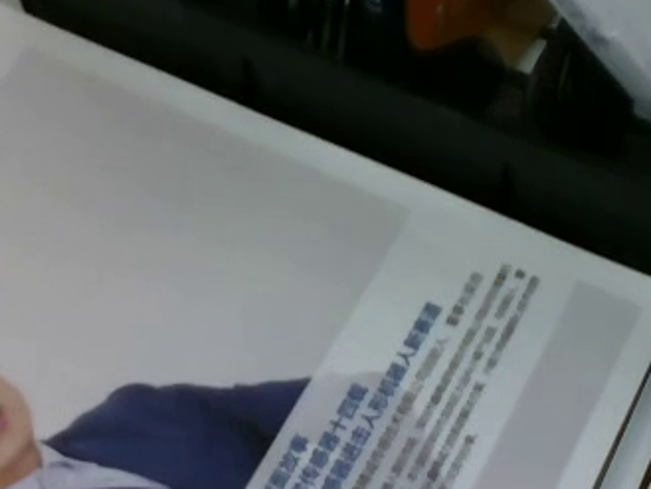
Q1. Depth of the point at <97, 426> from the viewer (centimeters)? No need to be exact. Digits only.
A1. 31

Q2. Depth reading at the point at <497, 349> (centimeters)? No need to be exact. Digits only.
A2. 31

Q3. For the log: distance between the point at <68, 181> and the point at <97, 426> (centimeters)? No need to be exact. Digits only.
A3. 8

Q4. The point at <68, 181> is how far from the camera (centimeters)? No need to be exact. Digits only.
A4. 35

